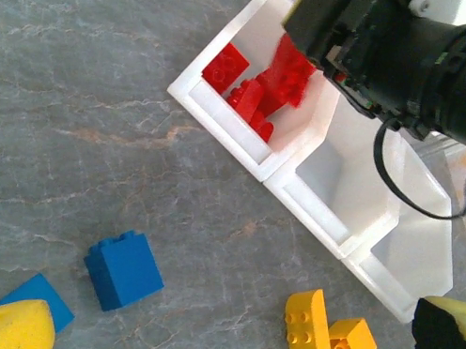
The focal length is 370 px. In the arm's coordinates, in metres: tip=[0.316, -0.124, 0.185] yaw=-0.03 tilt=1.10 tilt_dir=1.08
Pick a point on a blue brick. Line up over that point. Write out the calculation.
Blue brick: pixel (122, 266)
Where the gripper would land: (38, 347)
Gap right in the picture: about 0.032 m
Gap up in the picture: about 0.046 m
Picture right, in the arm's axes = (cos(yaw), sin(yaw)) = (cos(-0.03), sin(-0.03)) = (1.000, -0.030)
Picture up, in the arm's axes = (-sin(yaw), cos(yaw)) = (0.030, 1.000)
Move = gap right * picture right + gap up * picture up = 0.032 * (1.000, -0.030) + 0.046 * (0.030, 1.000) = (0.033, 0.045) m
Goal = tip + move = (0.316, -0.124) + (0.033, 0.045) = (0.349, -0.079) m
Distance to move = sqrt(0.033^2 + 0.045^2) = 0.056 m
Lined up already (within 0.02 m)? 0.056 >= 0.02, so no
